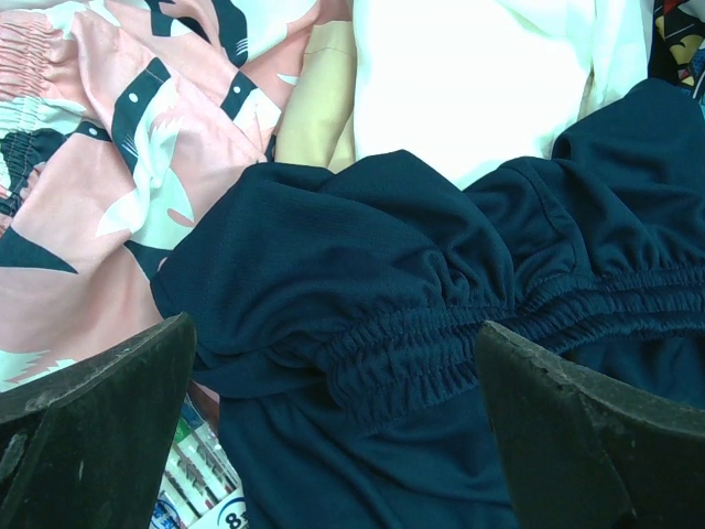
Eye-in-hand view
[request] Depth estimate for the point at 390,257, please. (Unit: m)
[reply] 0.223 metres
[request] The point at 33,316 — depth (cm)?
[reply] 22.2 centimetres
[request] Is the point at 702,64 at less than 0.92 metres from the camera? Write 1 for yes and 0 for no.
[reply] 1
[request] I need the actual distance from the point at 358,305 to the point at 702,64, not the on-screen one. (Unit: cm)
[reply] 37.1 centimetres
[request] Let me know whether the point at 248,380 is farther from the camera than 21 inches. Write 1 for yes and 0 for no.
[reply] 0
